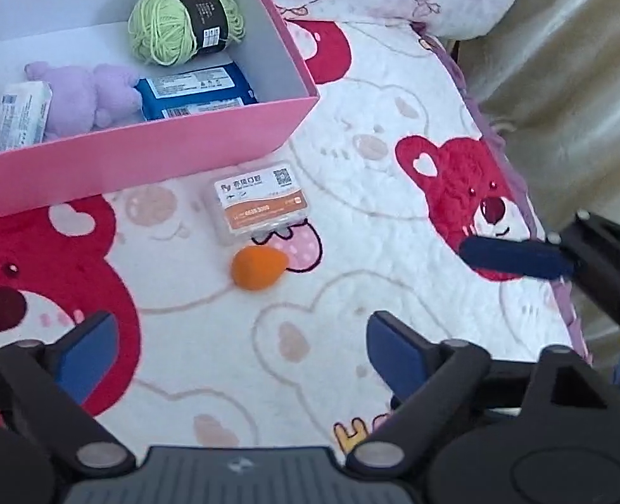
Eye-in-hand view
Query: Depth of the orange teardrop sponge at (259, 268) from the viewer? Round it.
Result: 40 centimeters
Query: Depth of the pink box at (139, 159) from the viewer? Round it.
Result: 35 centimeters
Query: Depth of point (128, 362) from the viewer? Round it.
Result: 35 centimeters
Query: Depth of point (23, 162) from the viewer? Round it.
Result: 27 centimeters
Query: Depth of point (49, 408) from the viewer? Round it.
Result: 7 centimeters
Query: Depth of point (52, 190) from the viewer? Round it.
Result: 33 centimeters
